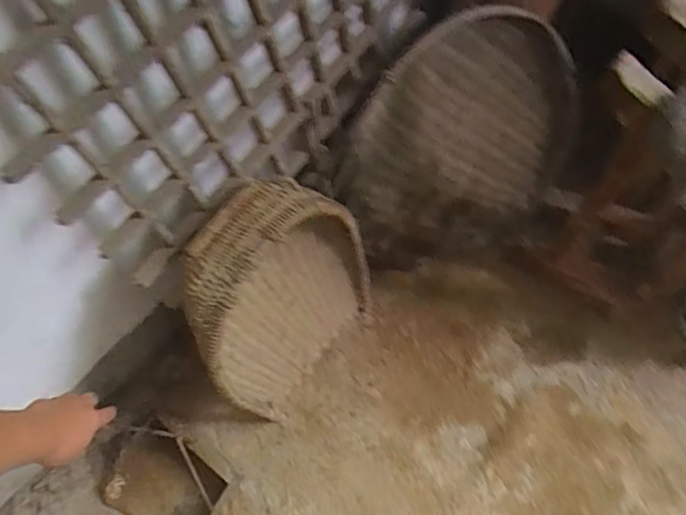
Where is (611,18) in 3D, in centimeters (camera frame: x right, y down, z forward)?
(65.1, -57.8, 127.8)

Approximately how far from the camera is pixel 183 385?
1.42 metres

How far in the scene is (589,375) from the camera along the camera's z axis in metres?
1.32

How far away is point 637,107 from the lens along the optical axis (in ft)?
2.83

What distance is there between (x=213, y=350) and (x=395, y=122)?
707 mm

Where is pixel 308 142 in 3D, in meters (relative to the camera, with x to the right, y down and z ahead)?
(-0.071, -0.239, 1.099)

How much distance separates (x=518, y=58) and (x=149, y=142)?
946 millimetres

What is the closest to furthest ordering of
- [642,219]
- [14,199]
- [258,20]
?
[14,199]
[258,20]
[642,219]

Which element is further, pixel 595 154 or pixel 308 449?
pixel 595 154

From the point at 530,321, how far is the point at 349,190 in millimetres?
612

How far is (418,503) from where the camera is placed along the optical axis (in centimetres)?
121.4

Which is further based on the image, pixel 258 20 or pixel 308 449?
pixel 308 449

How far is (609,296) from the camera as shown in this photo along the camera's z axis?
1386 mm

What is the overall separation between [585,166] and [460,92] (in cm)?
44.2

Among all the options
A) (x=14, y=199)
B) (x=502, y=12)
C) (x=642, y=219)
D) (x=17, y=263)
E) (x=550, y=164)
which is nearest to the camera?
(x=14, y=199)

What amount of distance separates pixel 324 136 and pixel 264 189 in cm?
28.9

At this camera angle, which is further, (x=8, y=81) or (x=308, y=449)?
(x=308, y=449)

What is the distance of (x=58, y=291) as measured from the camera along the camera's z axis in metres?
0.92

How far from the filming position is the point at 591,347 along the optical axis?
1.40 meters

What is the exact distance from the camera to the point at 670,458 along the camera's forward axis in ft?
4.05

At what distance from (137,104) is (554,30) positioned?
100.9 cm

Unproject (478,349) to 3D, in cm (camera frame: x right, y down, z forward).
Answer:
(35.3, 24.0, 137.9)

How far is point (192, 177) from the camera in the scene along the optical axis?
91.9 cm
